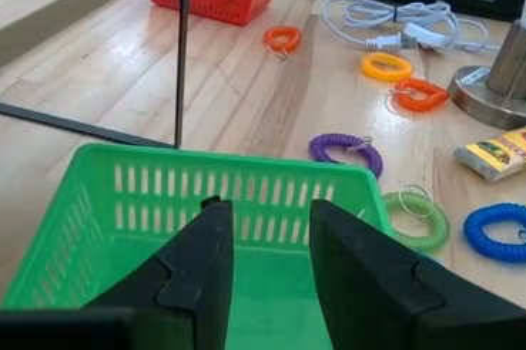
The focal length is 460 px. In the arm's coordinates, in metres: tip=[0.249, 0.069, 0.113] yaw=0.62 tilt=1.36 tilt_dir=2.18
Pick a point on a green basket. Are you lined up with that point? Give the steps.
Green basket: at (131, 191)
Spot straight below the gripper: below the picture
Error right in the picture ≈ -0.060 m
Error up in the picture ≈ 0.115 m
Picture right, in the arm's axes = (cos(yaw), sin(yaw)) = (cos(0.62), sin(0.62)) = (0.814, 0.581)
Picture up, in the arm's axes = (-sin(yaw), cos(yaw)) = (-0.581, 0.814)
Move = error right * picture right + error up * picture up = -0.060 * (0.814, 0.581) + 0.115 * (-0.581, 0.814) = (-0.116, 0.059) m
Target = tip + move = (0.249, 0.069) + (-0.116, 0.059) = (0.133, 0.128) m
Length of the move = sqrt((-0.116)^2 + 0.059^2) = 0.130 m
Lined up (within 0.02 m)? 0.130 >= 0.02, so no
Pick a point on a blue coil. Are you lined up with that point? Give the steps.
Blue coil: at (518, 253)
Spot straight below the gripper: below the picture
Error right in the picture ≈ 0.168 m
Error up in the picture ≈ 0.117 m
Picture right, in the arm's axes = (cos(yaw), sin(yaw)) = (cos(0.62), sin(0.62)) = (0.814, 0.581)
Picture up, in the arm's axes = (-sin(yaw), cos(yaw)) = (-0.581, 0.814)
Move = error right * picture right + error up * picture up = 0.168 * (0.814, 0.581) + 0.117 * (-0.581, 0.814) = (0.069, 0.193) m
Target = tip + move = (0.249, 0.069) + (0.069, 0.193) = (0.318, 0.262) m
Length of the move = sqrt(0.069^2 + 0.193^2) = 0.205 m
Lined up (within 0.02 m)? 0.205 >= 0.02, so no
